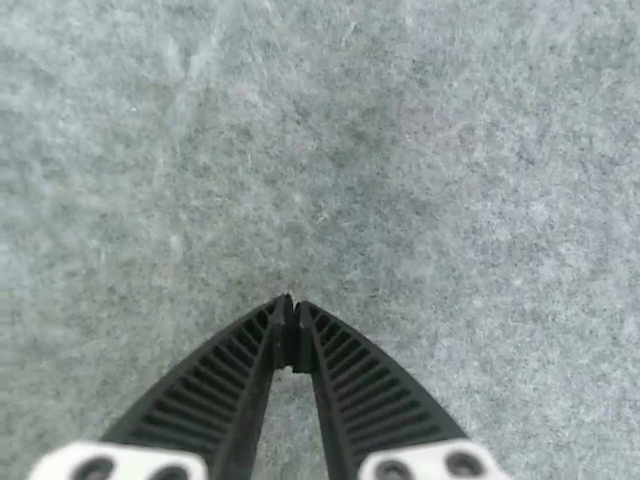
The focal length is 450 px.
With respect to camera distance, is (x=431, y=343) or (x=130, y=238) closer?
(x=130, y=238)

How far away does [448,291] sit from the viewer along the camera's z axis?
160mm

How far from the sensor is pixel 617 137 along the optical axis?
19.3cm

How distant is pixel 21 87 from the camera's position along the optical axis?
12.7cm

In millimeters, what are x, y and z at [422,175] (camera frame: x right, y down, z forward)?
(38, -21, 163)

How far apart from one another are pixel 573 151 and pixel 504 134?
34mm

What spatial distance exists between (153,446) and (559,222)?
165mm

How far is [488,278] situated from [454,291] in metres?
0.015

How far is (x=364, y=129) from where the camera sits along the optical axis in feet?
0.516

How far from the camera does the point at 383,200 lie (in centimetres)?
15.7

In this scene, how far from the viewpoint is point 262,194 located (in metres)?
0.142

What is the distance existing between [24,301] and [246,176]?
2.71 inches

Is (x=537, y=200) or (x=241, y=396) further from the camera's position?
(x=537, y=200)

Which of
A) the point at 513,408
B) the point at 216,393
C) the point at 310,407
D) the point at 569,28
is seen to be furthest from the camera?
the point at 569,28

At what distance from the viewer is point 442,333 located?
0.518ft

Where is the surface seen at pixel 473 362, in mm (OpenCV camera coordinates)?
(55, 45, 160)

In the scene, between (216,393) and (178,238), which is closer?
(216,393)

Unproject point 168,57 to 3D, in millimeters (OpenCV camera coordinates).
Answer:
(-45, -54, 139)

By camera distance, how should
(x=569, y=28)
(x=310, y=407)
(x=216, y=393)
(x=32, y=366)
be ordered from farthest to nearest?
(x=569, y=28)
(x=310, y=407)
(x=32, y=366)
(x=216, y=393)

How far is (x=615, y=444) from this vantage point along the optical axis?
17.4 centimetres

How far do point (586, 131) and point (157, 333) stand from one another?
0.595ft

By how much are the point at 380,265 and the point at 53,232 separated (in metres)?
0.098

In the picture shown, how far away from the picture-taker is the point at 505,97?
17.8 cm
